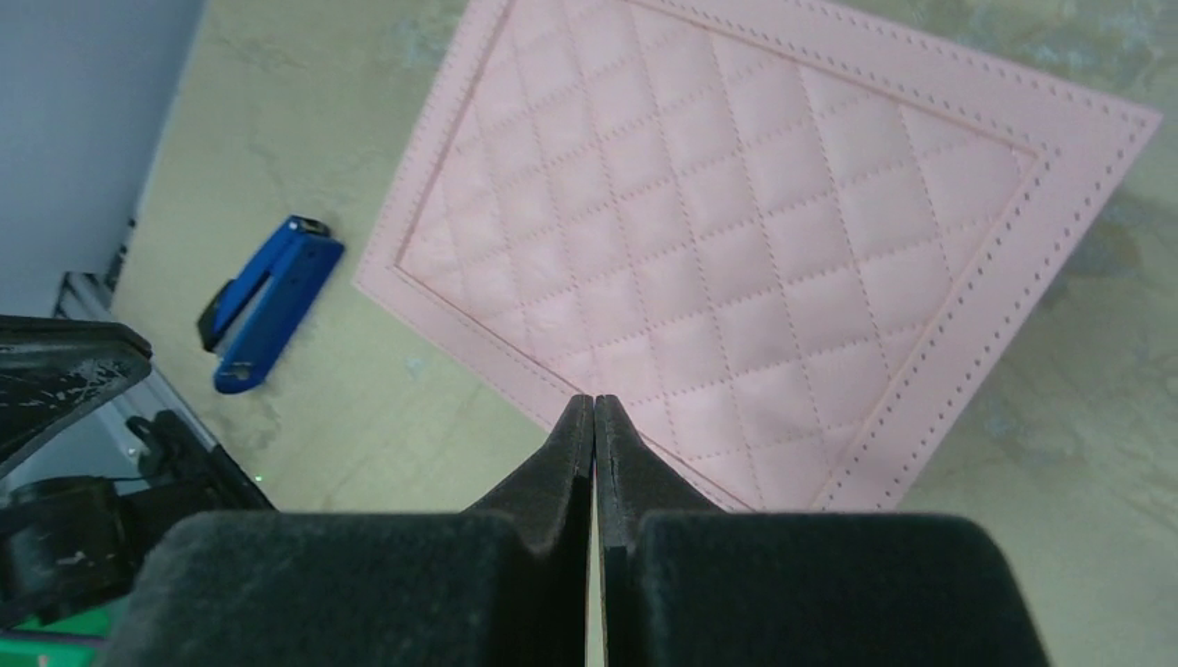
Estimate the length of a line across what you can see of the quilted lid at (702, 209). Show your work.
Real size: about 22.8 cm
Opposite edges: (431, 96), (1009, 338)
Size in pixels = sqrt((1009 - 431)^2 + (338 - 96)^2) = 627 px
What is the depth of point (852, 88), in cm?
18.3
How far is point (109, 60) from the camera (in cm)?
50.2
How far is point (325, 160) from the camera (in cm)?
43.0
